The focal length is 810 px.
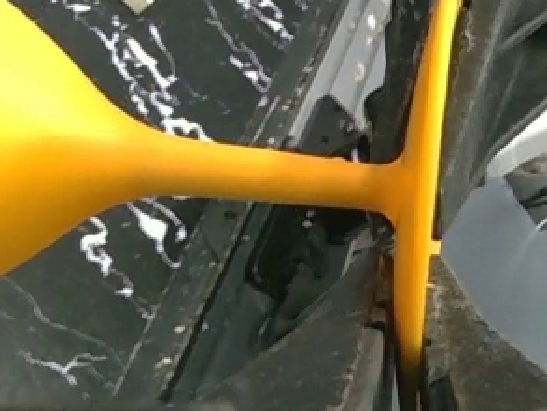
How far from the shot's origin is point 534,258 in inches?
32.49

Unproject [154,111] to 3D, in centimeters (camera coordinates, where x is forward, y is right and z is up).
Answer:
(52.7, -7.2, 6.0)

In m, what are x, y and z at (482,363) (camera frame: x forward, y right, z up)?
(0.086, 0.023, -0.017)

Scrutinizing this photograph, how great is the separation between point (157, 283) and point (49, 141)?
35.0 centimetres

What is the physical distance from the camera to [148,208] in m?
0.49

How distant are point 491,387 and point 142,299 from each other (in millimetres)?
402

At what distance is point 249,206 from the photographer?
0.56m

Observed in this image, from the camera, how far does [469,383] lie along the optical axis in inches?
3.17

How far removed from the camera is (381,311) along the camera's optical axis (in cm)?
10.8

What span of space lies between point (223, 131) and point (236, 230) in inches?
2.83

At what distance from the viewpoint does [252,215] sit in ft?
1.83

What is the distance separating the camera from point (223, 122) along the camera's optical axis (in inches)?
22.39

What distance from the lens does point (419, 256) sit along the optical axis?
0.11 meters

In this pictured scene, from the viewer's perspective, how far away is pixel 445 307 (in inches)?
4.20

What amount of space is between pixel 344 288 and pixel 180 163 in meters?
0.04

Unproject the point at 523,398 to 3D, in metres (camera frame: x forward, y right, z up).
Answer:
(0.076, 0.024, -0.019)
